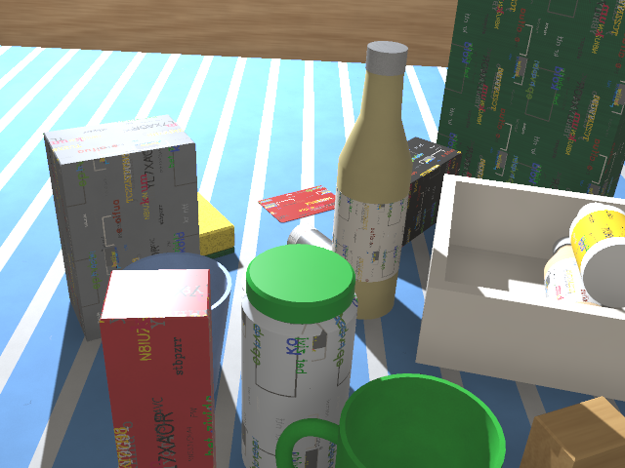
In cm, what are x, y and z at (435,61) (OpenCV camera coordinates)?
(21.3, -30.0, 123.0)

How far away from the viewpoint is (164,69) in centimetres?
115.0

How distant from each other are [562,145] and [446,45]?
0.562 metres

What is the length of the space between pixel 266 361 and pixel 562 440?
0.617 feet

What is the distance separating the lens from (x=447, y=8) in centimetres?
118.2

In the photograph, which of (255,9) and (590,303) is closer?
(590,303)

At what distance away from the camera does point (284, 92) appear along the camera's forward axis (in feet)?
3.570

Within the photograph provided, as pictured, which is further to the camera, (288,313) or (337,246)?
(337,246)

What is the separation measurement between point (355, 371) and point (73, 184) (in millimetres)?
256

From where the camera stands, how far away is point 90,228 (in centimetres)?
52.3

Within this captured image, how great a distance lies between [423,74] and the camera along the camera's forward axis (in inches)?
47.01

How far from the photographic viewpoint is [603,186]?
70.1 cm

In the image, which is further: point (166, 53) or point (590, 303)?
point (166, 53)

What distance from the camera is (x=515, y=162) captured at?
2.458 ft

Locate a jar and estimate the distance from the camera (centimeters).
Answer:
[295, 350], 38.9 centimeters

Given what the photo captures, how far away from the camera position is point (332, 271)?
1.325 feet

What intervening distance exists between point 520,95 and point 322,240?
0.257 meters

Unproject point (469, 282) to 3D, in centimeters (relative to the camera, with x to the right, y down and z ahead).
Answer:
(14.8, 4.6, 66.6)
